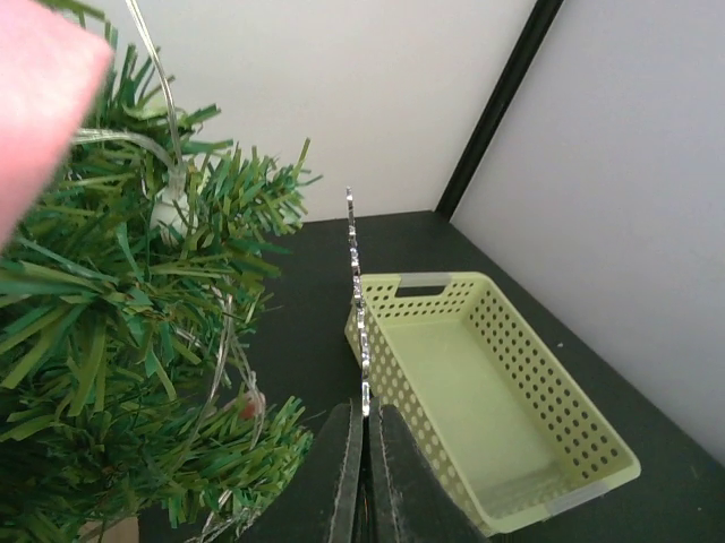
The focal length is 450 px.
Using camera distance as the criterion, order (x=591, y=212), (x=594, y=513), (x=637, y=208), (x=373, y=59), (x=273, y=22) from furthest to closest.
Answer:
1. (x=591, y=212)
2. (x=637, y=208)
3. (x=373, y=59)
4. (x=273, y=22)
5. (x=594, y=513)

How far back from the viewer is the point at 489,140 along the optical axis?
860mm

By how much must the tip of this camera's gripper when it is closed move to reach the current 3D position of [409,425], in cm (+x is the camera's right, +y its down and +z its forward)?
(4.4, 11.4, 33.5)

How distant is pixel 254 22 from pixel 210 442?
49.1cm

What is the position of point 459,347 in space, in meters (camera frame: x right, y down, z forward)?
(0.131, 0.100, 0.608)

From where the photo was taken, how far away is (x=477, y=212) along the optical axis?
3.004 feet

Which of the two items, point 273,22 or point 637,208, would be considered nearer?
point 273,22

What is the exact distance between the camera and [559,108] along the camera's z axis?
0.753 metres

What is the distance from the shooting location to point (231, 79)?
535 millimetres

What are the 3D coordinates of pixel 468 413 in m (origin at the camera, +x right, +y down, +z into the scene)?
(0.124, 0.164, 0.523)

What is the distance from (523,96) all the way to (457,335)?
47.1cm

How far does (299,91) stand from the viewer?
0.596 m

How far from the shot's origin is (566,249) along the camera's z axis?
78.1 centimetres

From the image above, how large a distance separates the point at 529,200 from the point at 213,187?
0.769 metres

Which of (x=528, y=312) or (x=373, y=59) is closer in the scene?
(x=373, y=59)

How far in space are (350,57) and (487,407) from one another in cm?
49.6

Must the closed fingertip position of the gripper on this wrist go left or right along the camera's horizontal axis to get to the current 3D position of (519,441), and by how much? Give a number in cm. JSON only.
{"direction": "right", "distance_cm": 18.1}

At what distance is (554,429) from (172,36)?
613 millimetres

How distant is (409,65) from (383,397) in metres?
0.494

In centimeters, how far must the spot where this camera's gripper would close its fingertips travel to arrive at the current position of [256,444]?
10.7

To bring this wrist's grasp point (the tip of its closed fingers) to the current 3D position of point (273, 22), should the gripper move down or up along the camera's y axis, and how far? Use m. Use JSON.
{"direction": "up", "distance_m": 0.331}

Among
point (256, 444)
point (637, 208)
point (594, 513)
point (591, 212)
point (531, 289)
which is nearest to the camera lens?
point (256, 444)

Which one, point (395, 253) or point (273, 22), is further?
point (395, 253)

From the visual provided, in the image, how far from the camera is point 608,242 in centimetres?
72.4

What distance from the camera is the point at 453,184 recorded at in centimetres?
92.7

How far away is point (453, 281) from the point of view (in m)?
0.595

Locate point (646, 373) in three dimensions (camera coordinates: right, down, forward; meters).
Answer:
(0.457, 0.160, 0.708)
